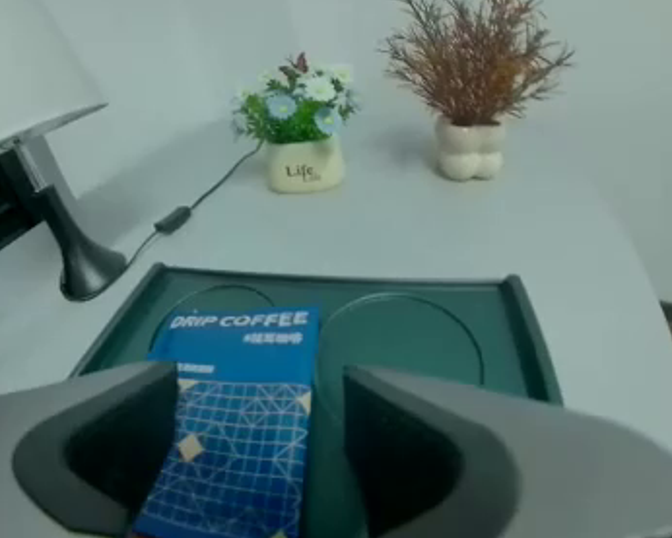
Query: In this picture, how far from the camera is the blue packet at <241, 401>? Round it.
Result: About 12 cm.
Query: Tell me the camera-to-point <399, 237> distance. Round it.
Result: About 33 cm.
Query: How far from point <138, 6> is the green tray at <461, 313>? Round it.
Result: About 98 cm.
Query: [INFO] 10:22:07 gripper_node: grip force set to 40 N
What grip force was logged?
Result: The logged grip force was 40 N.
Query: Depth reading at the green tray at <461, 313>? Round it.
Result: About 16 cm.
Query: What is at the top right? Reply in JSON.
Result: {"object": "brownish-red dried-looking plant in a white pot"}
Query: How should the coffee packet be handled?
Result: Grip it gently by its sides so that it doesn't tear or get crushed.
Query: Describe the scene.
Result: A gripper reaches over a white table toward a blue drip coffee packet lying on a dark green tray. Behind the tray are two small potted plants, one with white and blue flowers and one with brownish-red sprigs. Part of a lamp with a black base and a cord is on the left.
